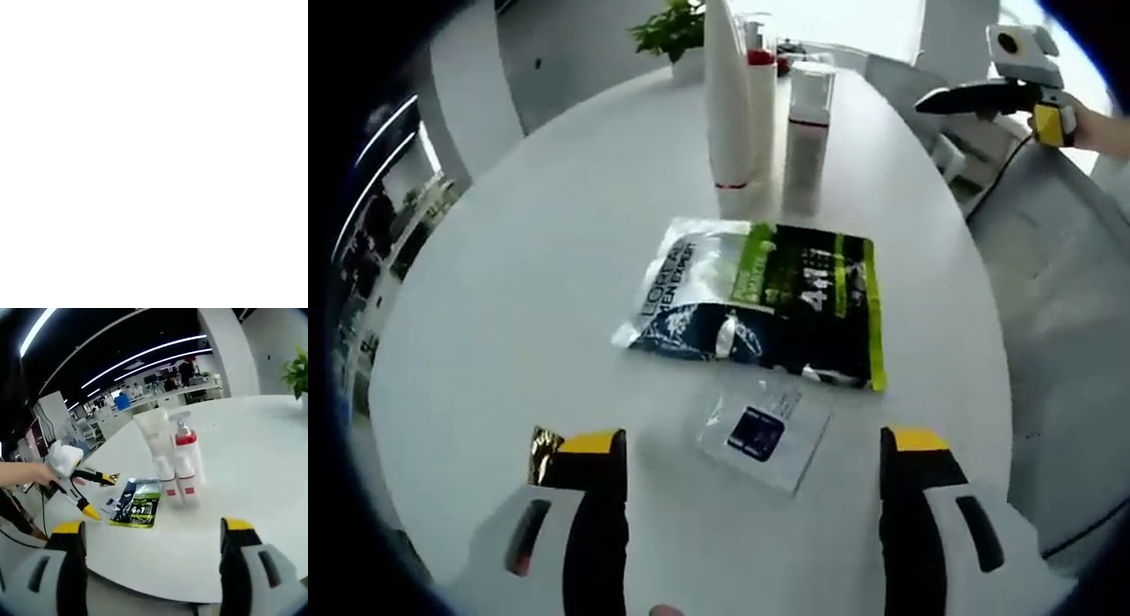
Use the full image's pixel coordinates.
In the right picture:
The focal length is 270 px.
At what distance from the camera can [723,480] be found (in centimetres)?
11.6

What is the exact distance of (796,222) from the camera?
0.206 m

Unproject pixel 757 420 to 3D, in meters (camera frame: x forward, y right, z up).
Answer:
(0.131, 0.006, -0.053)

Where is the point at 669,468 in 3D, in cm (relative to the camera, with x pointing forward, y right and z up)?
(11.9, -3.9, -7.7)

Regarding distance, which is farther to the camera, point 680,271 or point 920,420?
point 680,271

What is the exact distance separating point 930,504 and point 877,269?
0.539 ft

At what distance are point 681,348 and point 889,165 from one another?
32.7cm

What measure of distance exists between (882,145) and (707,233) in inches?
12.51

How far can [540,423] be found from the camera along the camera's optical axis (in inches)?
4.98

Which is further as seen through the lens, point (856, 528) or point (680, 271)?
point (680, 271)

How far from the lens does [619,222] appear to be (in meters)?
0.215

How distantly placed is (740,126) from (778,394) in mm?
161

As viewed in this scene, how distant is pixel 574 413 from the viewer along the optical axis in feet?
0.433

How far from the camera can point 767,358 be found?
0.475 feet

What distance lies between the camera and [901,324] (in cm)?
15.7

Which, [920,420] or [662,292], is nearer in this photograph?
[920,420]

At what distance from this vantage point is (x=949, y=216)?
22.1 cm
